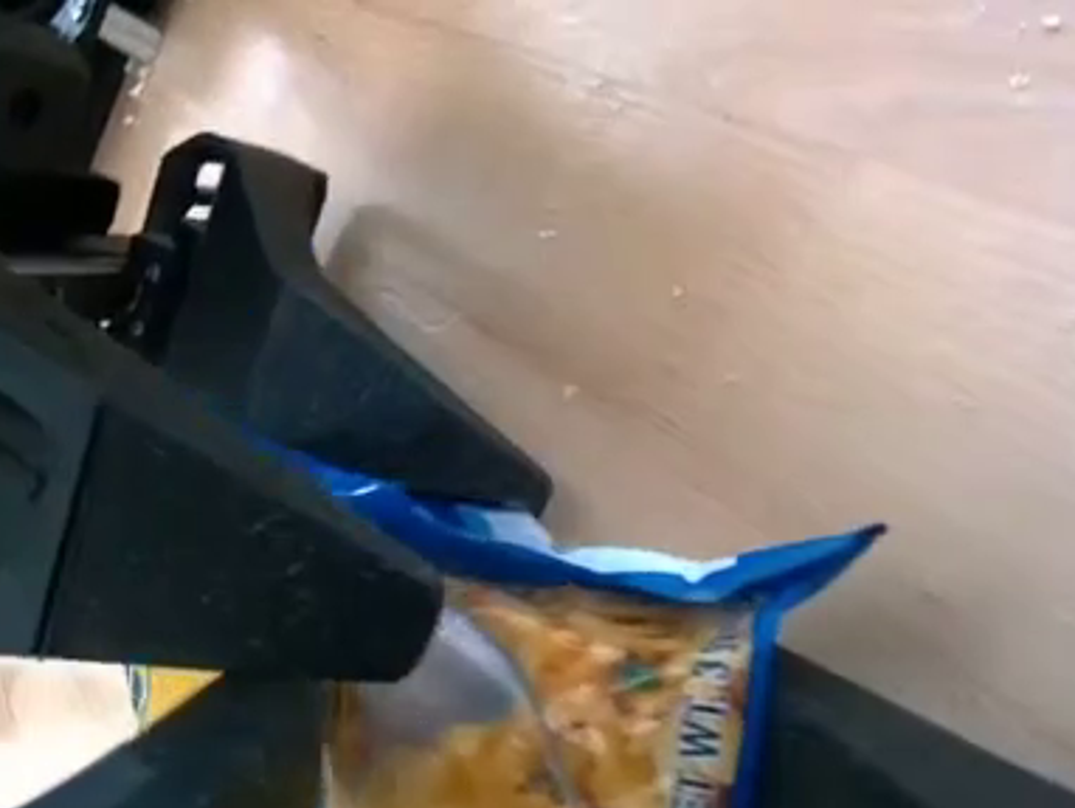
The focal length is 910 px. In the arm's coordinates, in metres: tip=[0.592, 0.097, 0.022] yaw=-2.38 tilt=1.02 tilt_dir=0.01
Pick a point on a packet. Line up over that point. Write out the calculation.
Packet: pixel (564, 761)
Going straight down, the gripper lands at: (506, 661)
Error right in the picture: about 0.015 m
Error up in the picture: about -0.012 m
Picture right, in the arm's axes = (cos(yaw), sin(yaw)) = (cos(-2.38), sin(-2.38)) = (-0.724, -0.690)
Picture up, in the arm's axes = (-sin(yaw), cos(yaw)) = (0.690, -0.724)
Move = error right * picture right + error up * picture up = 0.015 * (-0.724, -0.690) + (-0.012) * (0.690, -0.724) = (-0.019, -0.002) m
Target = tip + move = (0.592, 0.097) + (-0.019, -0.002) = (0.573, 0.095) m
Distance to move = sqrt((-0.019)^2 + (-0.002)^2) = 0.019 m
Lined up to begin with (within 0.02 m)? 0.019 < 0.02, so yes
